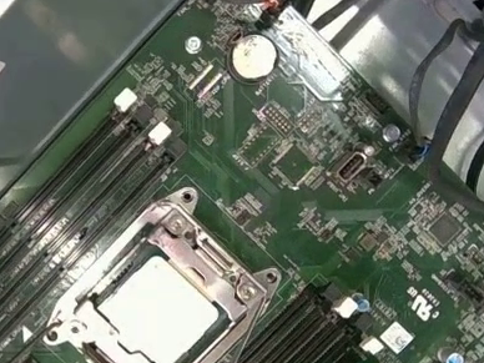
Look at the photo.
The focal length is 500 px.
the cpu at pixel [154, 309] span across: 43 millimetres.
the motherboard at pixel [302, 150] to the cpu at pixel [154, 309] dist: 104 millimetres.
